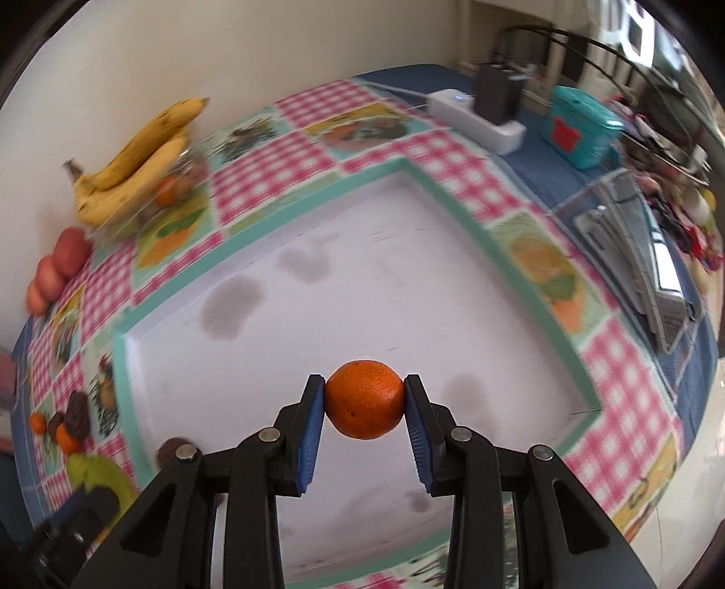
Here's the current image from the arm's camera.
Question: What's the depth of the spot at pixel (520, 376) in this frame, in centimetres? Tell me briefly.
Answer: 15.3 cm from the camera.

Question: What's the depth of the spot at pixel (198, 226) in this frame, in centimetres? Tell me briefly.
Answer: 23.3 cm from the camera.

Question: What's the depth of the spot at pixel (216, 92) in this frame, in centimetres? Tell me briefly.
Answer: 27.7 cm from the camera.

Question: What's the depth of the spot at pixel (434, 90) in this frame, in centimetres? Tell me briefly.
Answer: 30.8 cm from the camera.

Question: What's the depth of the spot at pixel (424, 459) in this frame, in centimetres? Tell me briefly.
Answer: 7.5 cm from the camera.

